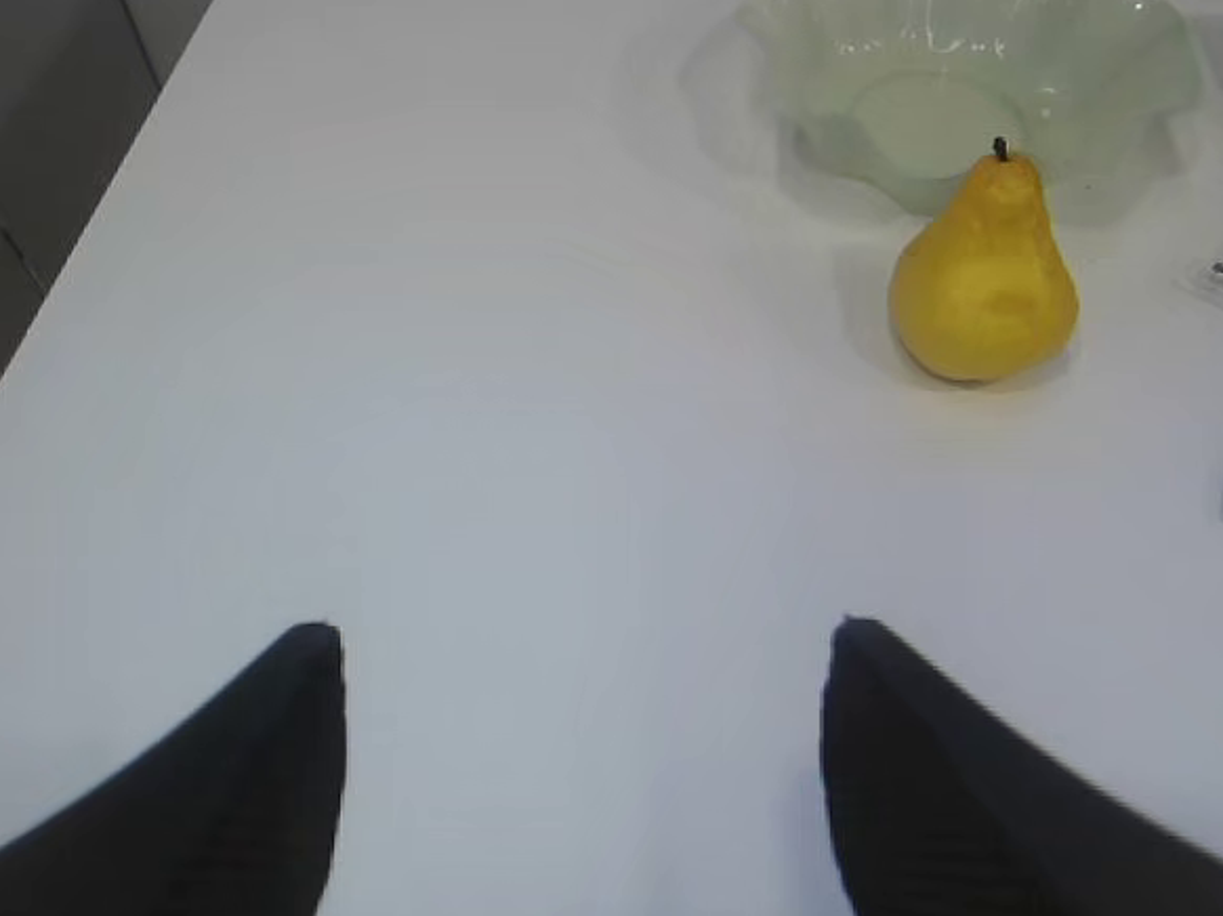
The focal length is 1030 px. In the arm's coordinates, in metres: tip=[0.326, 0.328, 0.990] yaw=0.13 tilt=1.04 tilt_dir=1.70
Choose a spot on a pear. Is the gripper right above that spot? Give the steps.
Pear: pixel (984, 278)
Spot straight below the gripper: below the image
Gap right in the image: about 0.155 m
Gap up in the image: about 0.238 m
Image right, in the arm's axes = (cos(yaw), sin(yaw)) = (cos(0.13), sin(0.13)) = (0.992, 0.130)
Image up, in the arm's axes = (-sin(yaw), cos(yaw)) = (-0.130, 0.992)
Move = gap right * image right + gap up * image up = 0.155 * (0.992, 0.130) + 0.238 * (-0.130, 0.992) = (0.123, 0.256) m
New position = tip + move = (0.326, 0.328) + (0.123, 0.256) = (0.449, 0.584) m
Length of the move = sqrt(0.123^2 + 0.256^2) = 0.284 m
Lined up (within 0.02 m)? 0.284 >= 0.02, so no
